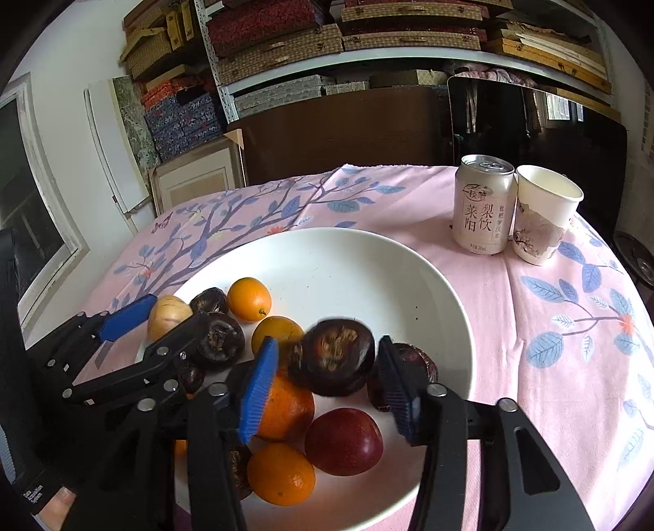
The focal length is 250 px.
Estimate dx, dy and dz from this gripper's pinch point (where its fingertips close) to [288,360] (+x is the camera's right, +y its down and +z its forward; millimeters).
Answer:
(-23, 8, 3)

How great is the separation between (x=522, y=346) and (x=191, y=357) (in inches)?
9.85

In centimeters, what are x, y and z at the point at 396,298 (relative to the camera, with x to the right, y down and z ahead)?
(5.4, 1.6, 19.5)

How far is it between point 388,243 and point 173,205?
1.331 m

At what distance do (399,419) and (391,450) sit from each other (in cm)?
6.1

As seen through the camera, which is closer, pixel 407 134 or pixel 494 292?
pixel 494 292

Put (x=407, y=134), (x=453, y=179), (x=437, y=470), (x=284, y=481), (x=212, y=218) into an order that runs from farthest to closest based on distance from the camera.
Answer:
(x=407, y=134)
(x=212, y=218)
(x=453, y=179)
(x=284, y=481)
(x=437, y=470)

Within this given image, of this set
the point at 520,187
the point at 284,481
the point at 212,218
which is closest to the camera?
the point at 284,481

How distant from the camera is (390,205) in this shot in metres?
0.317

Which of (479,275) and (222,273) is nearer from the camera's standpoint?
(479,275)

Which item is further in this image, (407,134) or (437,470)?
(407,134)

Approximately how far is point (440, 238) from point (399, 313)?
0.116m

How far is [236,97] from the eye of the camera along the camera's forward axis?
869 millimetres

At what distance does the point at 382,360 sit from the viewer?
10.6cm

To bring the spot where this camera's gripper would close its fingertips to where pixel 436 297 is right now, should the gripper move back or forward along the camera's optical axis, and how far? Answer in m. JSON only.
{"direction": "forward", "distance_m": 0.038}

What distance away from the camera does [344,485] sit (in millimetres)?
102

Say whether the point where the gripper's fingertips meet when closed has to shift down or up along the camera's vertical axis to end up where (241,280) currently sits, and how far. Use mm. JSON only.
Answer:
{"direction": "up", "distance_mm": 35}

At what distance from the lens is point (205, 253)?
33.1 cm

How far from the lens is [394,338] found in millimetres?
173

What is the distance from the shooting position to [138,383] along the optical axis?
85mm

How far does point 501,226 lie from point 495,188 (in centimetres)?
4.0

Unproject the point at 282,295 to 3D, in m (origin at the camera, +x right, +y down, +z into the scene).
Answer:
(-0.042, 0.015, 0.229)

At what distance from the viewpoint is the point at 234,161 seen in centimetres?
96.4

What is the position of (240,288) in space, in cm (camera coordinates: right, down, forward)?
(-7.2, 0.8, 19.5)

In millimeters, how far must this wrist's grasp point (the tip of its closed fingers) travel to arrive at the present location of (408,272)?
98

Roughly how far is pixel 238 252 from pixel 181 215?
0.333m

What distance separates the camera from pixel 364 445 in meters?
0.095
